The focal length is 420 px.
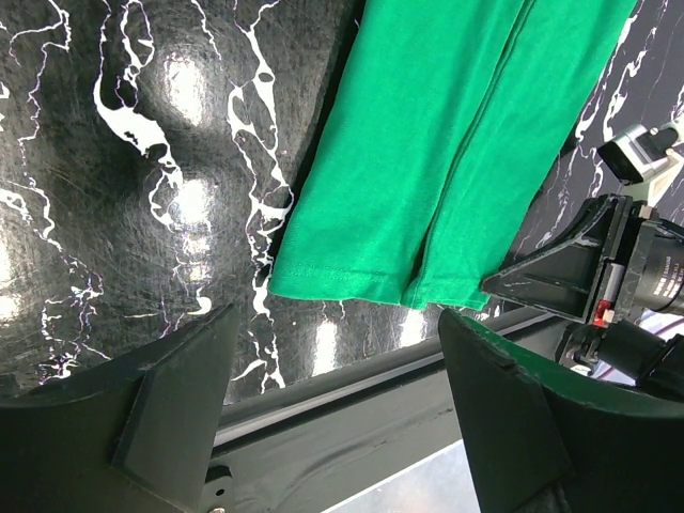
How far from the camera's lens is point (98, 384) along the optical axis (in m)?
0.075

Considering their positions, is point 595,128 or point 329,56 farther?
point 595,128

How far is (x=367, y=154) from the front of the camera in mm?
239

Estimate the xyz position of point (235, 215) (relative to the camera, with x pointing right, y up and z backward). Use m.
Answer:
(-0.057, 0.024, -0.220)

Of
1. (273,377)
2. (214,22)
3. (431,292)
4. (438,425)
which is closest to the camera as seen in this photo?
(214,22)

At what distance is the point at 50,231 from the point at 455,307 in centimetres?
29.3

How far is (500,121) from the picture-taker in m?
0.284

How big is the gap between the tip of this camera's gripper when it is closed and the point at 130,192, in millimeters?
114

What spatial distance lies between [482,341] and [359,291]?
17.1 cm

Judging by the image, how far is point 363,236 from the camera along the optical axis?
263 millimetres

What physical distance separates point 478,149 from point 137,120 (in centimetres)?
21.0

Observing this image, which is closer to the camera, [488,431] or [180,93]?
[488,431]

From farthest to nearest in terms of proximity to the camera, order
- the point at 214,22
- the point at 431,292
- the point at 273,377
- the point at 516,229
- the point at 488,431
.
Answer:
the point at 516,229 > the point at 431,292 > the point at 273,377 > the point at 214,22 > the point at 488,431

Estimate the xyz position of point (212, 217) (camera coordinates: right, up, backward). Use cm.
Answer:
(-6.7, 2.2, -21.3)

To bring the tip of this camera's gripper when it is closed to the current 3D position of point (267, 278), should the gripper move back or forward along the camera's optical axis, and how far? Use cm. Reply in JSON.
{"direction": "forward", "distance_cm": 9.8}

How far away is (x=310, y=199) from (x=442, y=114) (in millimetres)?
102

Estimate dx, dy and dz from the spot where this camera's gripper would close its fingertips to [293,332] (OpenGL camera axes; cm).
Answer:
(-3.1, -2.9, -12.7)

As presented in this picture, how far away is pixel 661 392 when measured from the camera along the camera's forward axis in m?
0.465

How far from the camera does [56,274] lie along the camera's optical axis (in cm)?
18.6

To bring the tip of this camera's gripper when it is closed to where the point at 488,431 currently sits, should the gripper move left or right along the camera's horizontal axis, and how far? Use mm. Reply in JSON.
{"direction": "right", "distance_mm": 38}

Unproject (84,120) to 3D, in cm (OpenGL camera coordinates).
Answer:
(-10.5, 5.7, -16.7)

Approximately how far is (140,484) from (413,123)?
225 millimetres

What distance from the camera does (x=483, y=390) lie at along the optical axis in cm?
10.6

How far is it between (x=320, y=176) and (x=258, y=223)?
0.140ft

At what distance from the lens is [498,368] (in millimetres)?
96

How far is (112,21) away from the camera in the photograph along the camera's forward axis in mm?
159

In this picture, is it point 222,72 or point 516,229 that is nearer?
point 222,72
